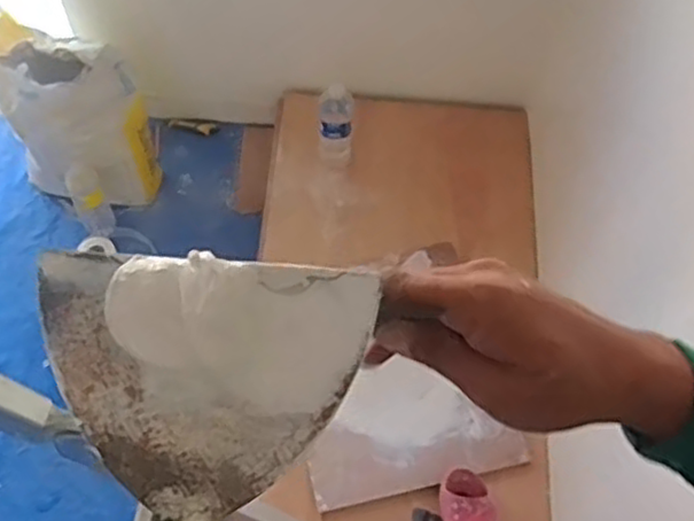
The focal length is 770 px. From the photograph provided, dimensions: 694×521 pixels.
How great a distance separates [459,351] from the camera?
1.211 feet

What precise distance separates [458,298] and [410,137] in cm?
146.8

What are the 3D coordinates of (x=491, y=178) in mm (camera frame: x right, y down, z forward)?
(338, -192, 1813)

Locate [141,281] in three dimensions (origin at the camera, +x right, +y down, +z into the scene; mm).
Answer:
(-84, 9, 313)

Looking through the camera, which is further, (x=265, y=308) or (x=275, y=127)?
(x=275, y=127)

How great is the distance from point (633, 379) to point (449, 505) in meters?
1.11

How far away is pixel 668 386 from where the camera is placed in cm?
37.0

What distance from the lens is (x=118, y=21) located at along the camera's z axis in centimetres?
184.0

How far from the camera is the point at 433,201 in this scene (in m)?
1.73

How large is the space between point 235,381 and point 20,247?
1.69 meters

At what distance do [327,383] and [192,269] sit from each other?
0.07 meters

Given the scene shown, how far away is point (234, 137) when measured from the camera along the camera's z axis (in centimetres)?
208.4

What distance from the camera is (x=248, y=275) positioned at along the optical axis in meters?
0.32

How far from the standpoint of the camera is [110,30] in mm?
1854

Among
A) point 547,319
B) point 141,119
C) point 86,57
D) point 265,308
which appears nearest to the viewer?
point 265,308

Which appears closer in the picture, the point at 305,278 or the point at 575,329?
the point at 305,278

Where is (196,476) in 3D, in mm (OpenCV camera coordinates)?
(-62, 89, 318)

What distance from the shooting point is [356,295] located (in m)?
0.32

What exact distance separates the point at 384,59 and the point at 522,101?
0.35 m

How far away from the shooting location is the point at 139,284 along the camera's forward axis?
1.026 feet

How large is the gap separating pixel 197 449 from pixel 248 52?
1.74 m

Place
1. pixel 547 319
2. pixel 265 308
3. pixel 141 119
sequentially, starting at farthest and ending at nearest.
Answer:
1. pixel 141 119
2. pixel 547 319
3. pixel 265 308
